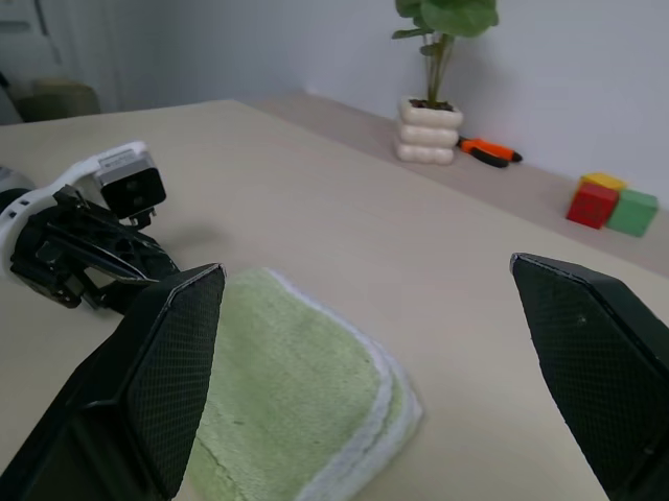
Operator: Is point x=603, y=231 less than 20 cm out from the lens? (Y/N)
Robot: N.
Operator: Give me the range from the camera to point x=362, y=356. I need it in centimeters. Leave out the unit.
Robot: 27.0
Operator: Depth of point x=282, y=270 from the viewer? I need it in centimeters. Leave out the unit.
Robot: 34.1
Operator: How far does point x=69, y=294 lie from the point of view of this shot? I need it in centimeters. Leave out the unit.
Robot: 24.9
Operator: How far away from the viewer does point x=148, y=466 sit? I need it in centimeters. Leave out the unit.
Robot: 6.1
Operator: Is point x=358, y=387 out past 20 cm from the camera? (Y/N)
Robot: Y.
